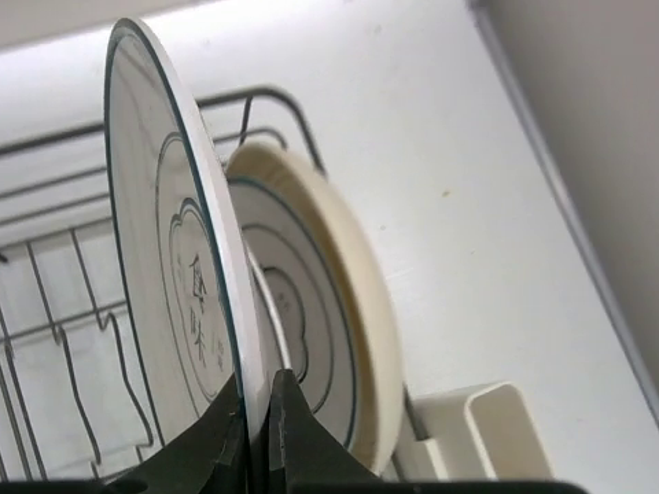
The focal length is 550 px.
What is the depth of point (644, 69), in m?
0.412
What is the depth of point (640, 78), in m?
0.418
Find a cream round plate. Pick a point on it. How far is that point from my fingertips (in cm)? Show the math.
Where the fingertips would meet: at (265, 381), depth ≈ 14.9 cm
Cream round plate: at (310, 246), depth ≈ 25.0 cm
Ahead = object depth - fingertip depth = 25.0 - 14.9 = 10.1 cm
Right of the fingertips ≈ 1.7 cm
Down from the fingertips ≈ -4.9 cm
Total distance = sqrt(ahead^2 + right^2 + down^2) = sqrt(10.1^2 + 1.7^2 + (-4.9)^2) = 11.4 cm
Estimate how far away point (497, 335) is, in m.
0.445
